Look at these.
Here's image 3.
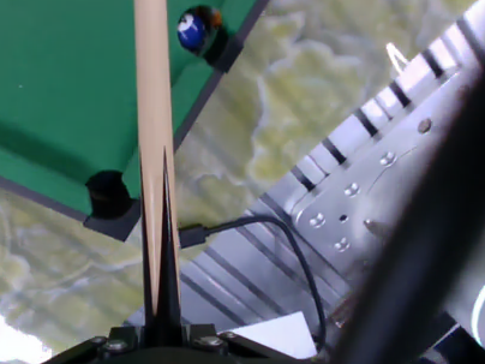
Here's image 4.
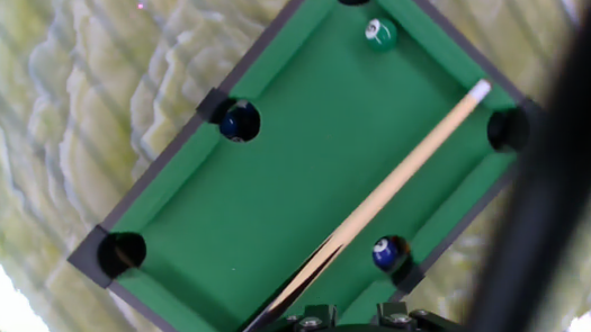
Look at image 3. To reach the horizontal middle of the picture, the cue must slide right.
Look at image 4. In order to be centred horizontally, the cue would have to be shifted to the left.
